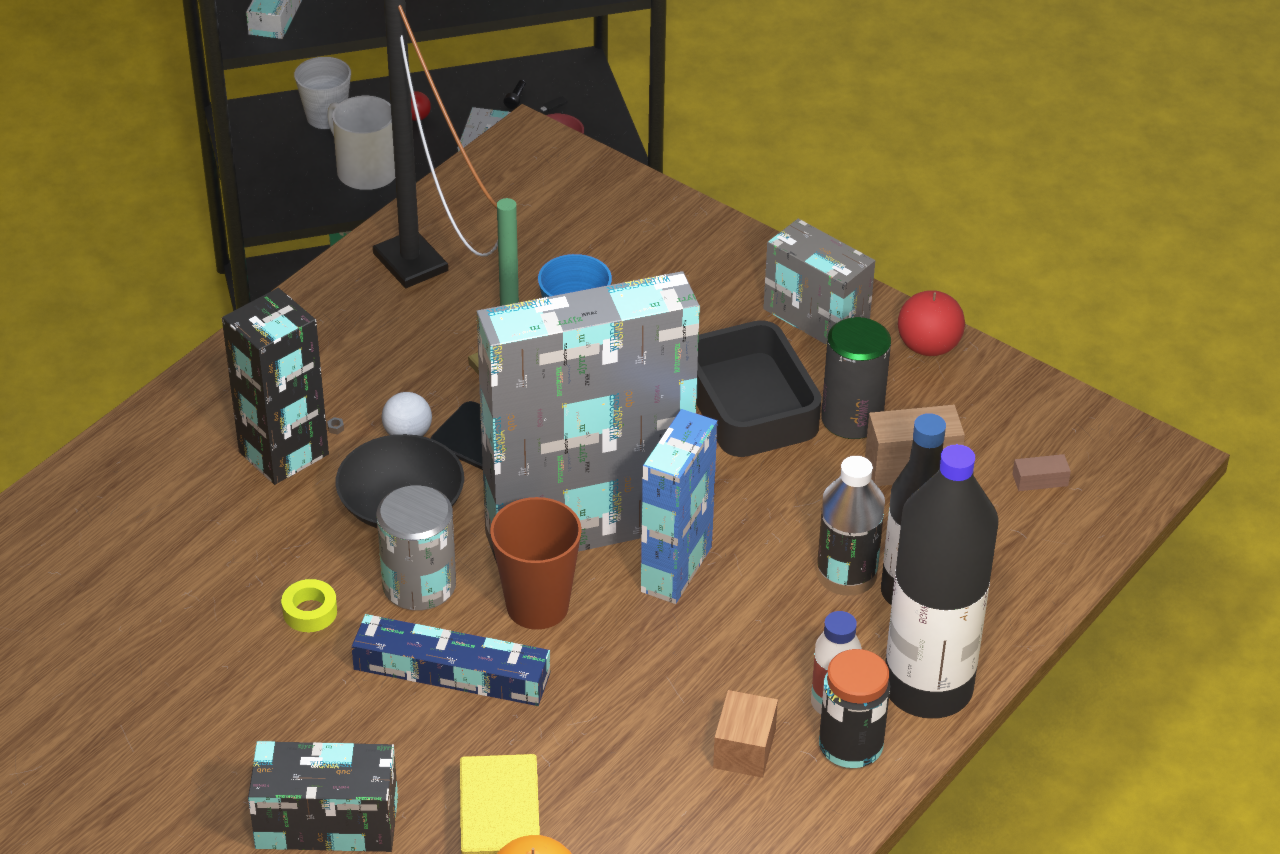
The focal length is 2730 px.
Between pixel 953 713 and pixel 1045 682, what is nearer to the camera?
pixel 953 713

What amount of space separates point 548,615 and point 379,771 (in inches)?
11.32

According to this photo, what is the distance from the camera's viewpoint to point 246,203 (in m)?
3.849

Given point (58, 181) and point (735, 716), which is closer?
point (735, 716)

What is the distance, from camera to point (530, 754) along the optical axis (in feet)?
8.344

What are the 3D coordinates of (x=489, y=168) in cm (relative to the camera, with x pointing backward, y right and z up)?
(-321.9, -17.7, 30.5)

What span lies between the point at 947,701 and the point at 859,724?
0.123 meters

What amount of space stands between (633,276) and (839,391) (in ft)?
1.125

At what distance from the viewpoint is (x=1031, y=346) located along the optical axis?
413.2 centimetres

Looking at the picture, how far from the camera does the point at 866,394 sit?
284.8 centimetres

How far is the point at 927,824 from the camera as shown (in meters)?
3.480

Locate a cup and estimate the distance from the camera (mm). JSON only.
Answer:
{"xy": [536, 559], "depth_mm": 2719}

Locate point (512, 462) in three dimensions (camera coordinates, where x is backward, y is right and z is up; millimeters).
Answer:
(-2658, -124, -35)

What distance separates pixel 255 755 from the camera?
8.142 feet

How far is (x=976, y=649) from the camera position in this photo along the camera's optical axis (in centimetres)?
258.2

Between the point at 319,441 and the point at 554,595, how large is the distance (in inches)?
13.64

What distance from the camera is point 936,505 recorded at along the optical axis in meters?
2.454

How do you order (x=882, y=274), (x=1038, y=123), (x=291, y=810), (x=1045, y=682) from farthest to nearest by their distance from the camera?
(x=1038, y=123)
(x=882, y=274)
(x=1045, y=682)
(x=291, y=810)
